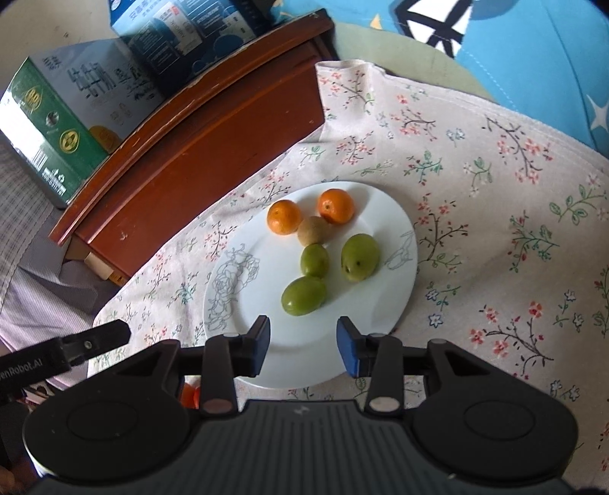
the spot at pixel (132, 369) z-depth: 0.068 m
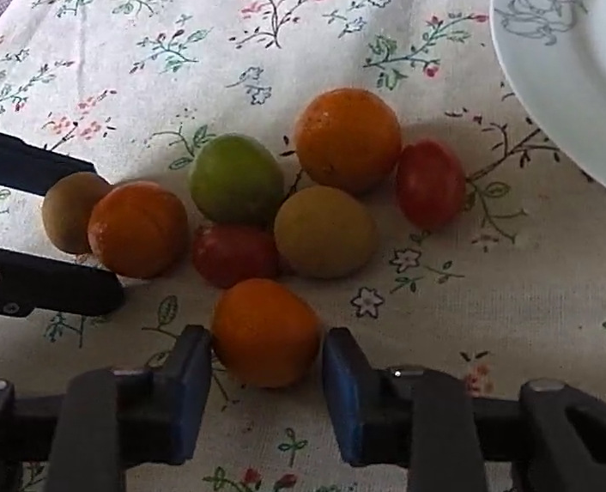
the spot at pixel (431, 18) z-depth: 0.242 m
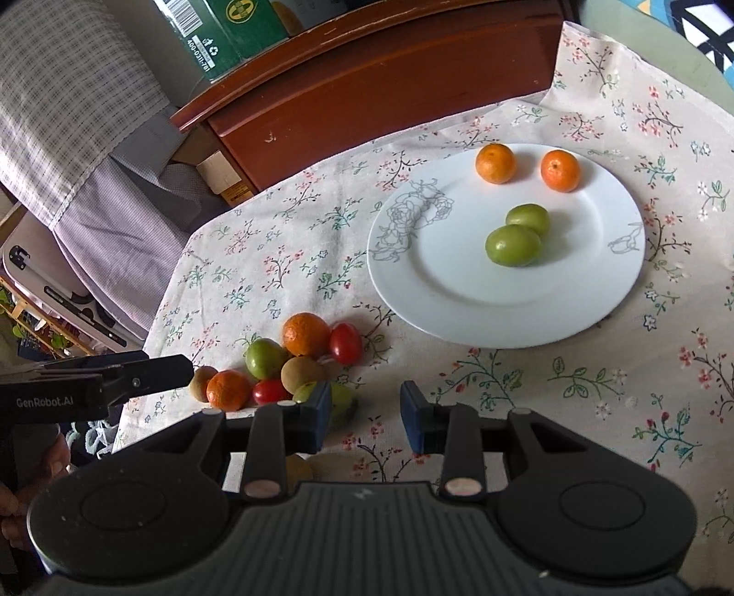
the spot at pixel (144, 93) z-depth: 0.463 m
